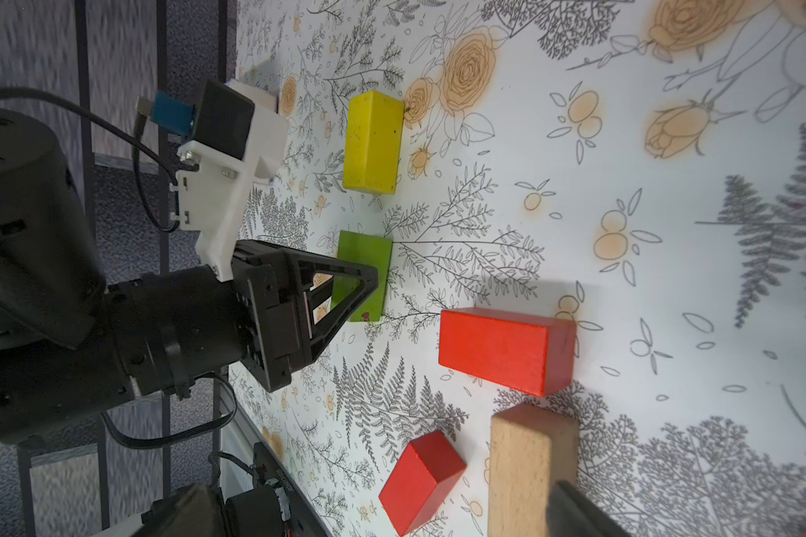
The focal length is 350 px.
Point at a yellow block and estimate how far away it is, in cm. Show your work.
Position in the image: (374, 135)
Endpoints: (345, 139), (400, 144)
Apparent size = sqrt((400 - 345)^2 + (144 - 139)^2) = 55 px
Physical size ≈ 3.9 cm
Depth = focal length * physical size / apparent size = 350 * 3.9 / 55 = 24.8 cm
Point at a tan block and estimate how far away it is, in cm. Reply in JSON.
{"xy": [535, 437], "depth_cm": 15.1}
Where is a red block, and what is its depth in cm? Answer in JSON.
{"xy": [515, 349], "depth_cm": 15.7}
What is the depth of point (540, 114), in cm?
17.3
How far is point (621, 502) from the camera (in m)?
0.151
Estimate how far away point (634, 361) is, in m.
0.146
